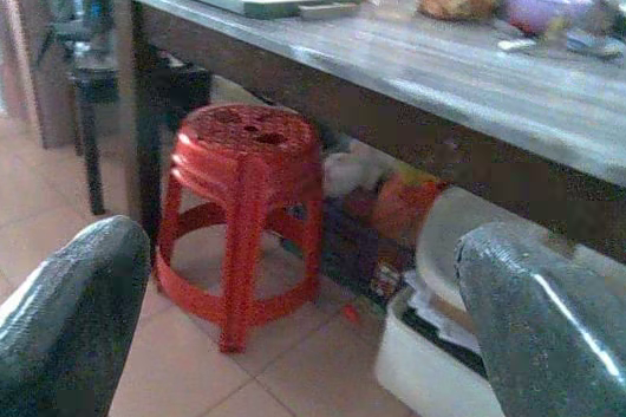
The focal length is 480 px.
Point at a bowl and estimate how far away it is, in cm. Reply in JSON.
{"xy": [536, 4], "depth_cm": 78.9}
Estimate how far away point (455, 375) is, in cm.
87.6
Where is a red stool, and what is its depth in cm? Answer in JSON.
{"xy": [247, 157], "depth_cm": 87.0}
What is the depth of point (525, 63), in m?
0.65
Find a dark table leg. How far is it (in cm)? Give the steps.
Position in the image: (139, 63)
Opposite edges: (121, 122), (162, 120)
Span in pixels = sqrt((162 - 121)^2 + (122 - 120)^2) = 41 px
Physical span: about 8.7 cm
Distance = focal length * physical span / span in pixels = 480 * 8.7 / 41 = 101.9 cm
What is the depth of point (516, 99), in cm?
51.8
